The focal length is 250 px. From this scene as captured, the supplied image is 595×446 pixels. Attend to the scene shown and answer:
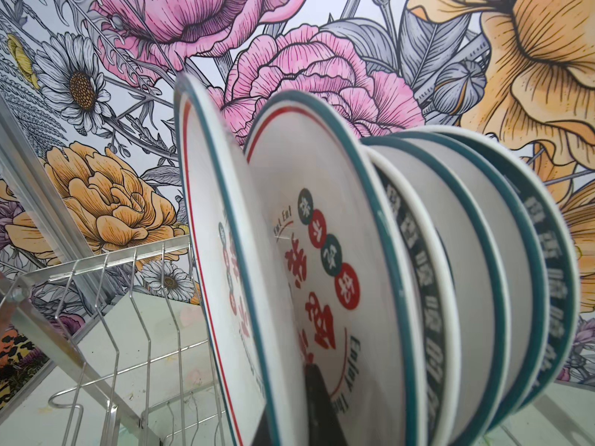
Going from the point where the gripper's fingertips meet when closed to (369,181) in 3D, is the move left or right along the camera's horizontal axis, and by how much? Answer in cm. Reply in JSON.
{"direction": "right", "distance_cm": 2.2}

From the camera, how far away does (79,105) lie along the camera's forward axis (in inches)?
15.26

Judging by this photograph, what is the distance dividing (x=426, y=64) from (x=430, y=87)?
2.2 centimetres

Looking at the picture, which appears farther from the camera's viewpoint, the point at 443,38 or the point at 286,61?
the point at 286,61

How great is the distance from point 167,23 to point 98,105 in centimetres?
16.8

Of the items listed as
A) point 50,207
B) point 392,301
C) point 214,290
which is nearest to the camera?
point 392,301

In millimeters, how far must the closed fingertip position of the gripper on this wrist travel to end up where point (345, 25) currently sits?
318

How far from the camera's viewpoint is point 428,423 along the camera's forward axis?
65 millimetres

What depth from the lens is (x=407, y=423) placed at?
6.4 cm

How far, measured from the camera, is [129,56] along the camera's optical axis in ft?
1.110

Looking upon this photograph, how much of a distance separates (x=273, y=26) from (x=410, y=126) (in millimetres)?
192

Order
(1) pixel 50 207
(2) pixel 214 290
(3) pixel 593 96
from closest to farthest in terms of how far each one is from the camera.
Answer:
(2) pixel 214 290, (3) pixel 593 96, (1) pixel 50 207

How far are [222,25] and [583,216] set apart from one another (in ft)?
1.627

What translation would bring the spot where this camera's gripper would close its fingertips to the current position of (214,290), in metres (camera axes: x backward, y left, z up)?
(-0.089, 0.060, 0.009)

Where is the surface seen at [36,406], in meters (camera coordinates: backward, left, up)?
(-0.413, 0.453, -0.296)

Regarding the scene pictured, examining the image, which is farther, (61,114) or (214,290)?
(61,114)

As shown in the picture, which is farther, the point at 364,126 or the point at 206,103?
the point at 364,126

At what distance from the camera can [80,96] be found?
0.380m

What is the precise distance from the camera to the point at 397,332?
66 millimetres

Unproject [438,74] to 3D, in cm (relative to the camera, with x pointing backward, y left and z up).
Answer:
(-28.2, -15.4, 15.1)

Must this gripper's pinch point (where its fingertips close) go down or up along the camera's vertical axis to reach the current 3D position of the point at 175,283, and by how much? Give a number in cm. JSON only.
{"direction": "down", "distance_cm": 7.7}

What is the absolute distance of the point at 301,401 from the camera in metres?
0.063

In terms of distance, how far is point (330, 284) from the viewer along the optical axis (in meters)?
0.098

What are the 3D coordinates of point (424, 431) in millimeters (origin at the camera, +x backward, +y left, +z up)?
(-62, -33, -51)

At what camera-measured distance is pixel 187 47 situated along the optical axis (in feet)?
1.048

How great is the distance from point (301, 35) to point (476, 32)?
0.179 meters

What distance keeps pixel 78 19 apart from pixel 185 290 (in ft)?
1.500
